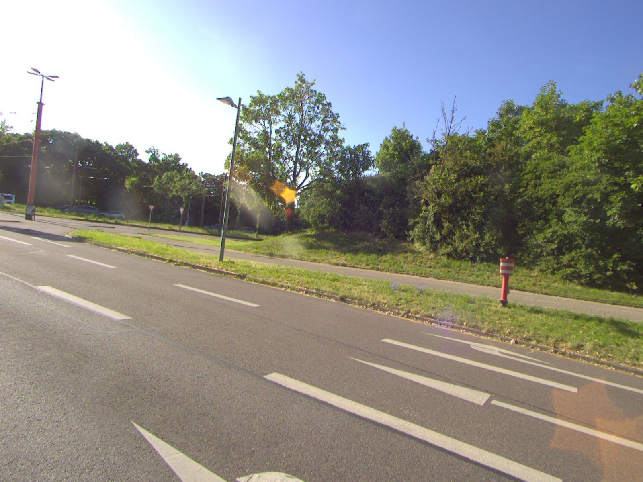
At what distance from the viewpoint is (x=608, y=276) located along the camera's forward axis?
1425 centimetres

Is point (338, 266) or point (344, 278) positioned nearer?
point (344, 278)

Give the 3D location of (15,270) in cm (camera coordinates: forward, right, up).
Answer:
(949, -707, -66)

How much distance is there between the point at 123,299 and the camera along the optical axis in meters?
7.78

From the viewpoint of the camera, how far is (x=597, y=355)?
7.06 metres

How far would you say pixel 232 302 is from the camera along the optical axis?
8956 millimetres

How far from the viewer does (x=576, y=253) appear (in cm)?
1487

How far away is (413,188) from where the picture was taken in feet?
75.6

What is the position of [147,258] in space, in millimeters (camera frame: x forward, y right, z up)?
(16396, -7037, -673)

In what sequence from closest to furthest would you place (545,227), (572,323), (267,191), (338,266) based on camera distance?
(572,323) < (545,227) < (338,266) < (267,191)

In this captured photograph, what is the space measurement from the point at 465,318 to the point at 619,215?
964 cm

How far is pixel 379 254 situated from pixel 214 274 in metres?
9.57

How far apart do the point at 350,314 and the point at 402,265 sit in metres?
9.65

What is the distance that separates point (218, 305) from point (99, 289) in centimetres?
251

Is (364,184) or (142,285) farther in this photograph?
(364,184)

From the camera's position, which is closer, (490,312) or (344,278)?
(490,312)

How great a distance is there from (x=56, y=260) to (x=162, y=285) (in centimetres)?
471

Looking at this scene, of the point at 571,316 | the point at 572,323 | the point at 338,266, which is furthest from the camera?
the point at 338,266

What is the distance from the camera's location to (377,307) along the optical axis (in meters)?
10.1

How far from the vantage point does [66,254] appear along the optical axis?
46.9 ft

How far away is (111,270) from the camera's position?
38.5ft

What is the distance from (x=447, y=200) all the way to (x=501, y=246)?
362 centimetres

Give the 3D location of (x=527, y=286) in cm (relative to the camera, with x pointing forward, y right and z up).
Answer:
(1503, 802, -168)
